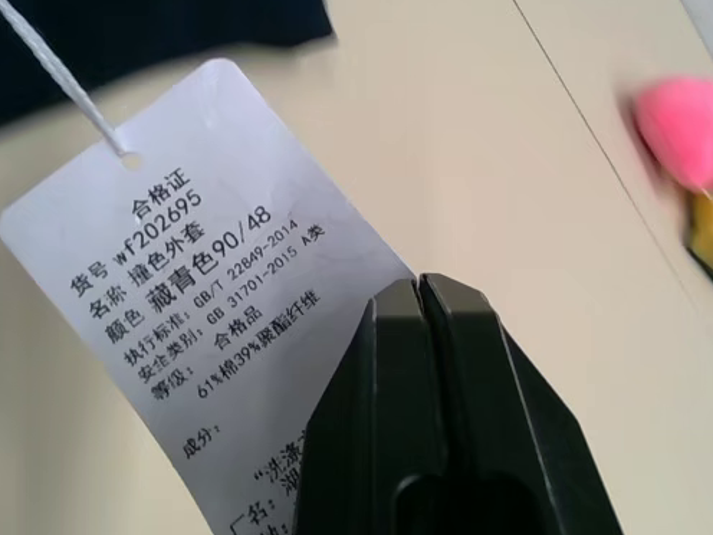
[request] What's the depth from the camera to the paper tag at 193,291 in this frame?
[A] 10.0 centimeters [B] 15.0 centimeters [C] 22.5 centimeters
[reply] [A] 10.0 centimeters
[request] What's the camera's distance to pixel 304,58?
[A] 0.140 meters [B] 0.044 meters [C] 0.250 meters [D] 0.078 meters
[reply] [C] 0.250 meters
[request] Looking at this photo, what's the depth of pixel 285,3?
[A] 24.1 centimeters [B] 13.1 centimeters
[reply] [A] 24.1 centimeters
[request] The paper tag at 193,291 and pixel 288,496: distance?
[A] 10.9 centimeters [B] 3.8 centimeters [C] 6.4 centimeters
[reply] [B] 3.8 centimeters
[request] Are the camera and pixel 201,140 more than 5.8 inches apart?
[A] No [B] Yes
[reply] [A] No
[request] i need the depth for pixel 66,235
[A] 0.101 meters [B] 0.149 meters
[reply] [A] 0.101 meters
